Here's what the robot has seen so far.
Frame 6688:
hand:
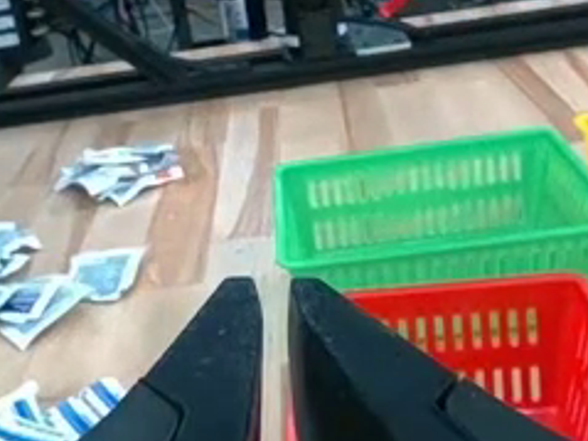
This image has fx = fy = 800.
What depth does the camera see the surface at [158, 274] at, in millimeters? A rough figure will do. 467 millimeters
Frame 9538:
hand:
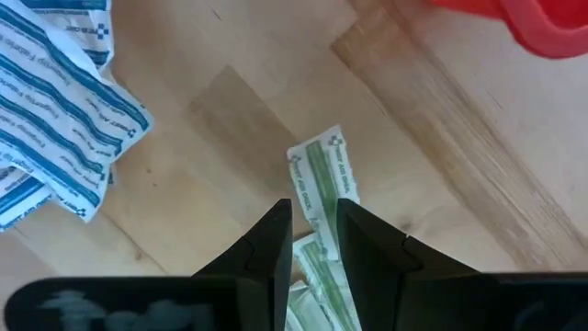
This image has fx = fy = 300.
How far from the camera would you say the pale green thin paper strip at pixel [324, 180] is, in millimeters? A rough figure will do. 117 millimeters
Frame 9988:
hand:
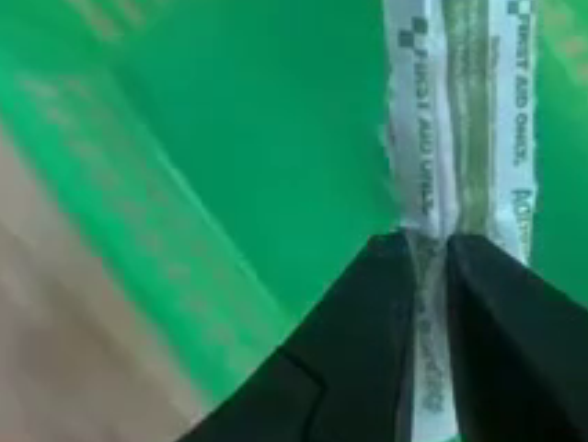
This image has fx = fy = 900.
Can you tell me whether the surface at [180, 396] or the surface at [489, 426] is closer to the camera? the surface at [489, 426]
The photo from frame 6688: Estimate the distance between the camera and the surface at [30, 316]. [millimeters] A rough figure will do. 432 millimeters
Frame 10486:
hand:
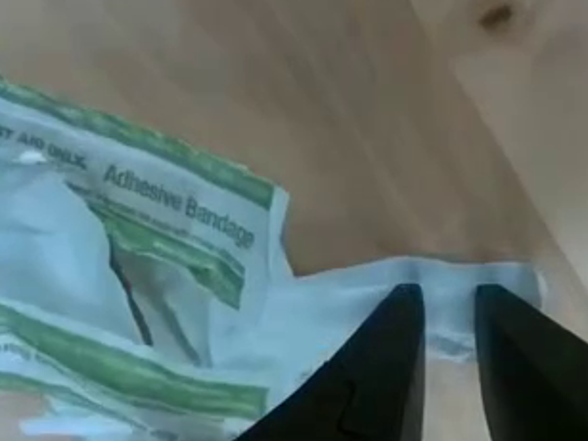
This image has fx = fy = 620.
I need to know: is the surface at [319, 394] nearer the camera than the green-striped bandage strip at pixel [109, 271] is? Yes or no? yes
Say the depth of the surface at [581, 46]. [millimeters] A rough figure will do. 83 millimeters
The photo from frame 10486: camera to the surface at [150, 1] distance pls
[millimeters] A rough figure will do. 91 millimeters
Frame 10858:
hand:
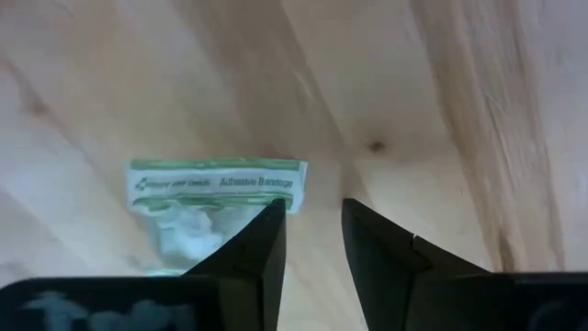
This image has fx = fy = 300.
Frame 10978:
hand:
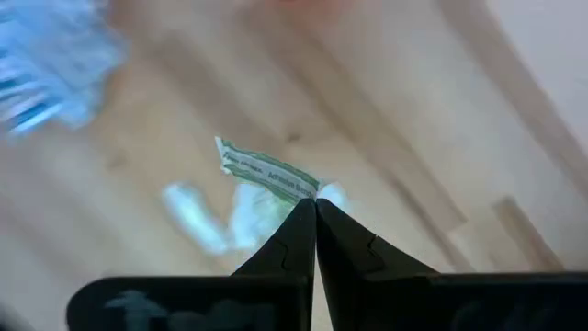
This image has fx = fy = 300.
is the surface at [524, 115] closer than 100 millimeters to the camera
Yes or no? no
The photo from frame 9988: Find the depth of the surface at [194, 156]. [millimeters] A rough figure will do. 208 millimeters
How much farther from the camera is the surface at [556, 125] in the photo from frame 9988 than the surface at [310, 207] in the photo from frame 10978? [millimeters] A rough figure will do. 114 millimeters
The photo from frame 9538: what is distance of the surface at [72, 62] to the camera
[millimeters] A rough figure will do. 86 millimeters
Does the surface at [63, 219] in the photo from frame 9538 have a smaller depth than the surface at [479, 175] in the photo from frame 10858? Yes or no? no
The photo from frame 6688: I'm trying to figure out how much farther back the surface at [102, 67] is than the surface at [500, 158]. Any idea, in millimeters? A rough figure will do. 384 millimeters
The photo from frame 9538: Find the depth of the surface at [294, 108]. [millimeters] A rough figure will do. 109 millimeters
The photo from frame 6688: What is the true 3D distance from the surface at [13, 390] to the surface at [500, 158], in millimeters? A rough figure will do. 283 millimeters
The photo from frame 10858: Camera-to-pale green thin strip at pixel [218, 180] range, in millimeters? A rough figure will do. 110 millimeters
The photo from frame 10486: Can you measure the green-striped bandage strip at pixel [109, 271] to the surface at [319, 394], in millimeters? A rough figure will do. 50 millimeters
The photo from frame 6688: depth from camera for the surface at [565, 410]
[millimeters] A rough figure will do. 312 millimeters
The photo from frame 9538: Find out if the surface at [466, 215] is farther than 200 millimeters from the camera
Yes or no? no
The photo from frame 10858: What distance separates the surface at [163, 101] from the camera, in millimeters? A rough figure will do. 99 millimeters
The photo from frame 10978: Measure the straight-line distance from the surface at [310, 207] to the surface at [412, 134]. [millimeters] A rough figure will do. 103 millimeters
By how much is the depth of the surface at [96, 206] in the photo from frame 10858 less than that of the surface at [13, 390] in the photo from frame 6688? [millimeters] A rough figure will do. 255 millimeters
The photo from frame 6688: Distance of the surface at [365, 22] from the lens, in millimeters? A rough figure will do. 796 millimeters
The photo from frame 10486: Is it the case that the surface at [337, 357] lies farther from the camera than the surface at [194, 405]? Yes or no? no
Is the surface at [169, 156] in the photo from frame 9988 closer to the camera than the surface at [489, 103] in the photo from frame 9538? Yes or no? no
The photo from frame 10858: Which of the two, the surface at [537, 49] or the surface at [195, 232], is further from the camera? the surface at [195, 232]
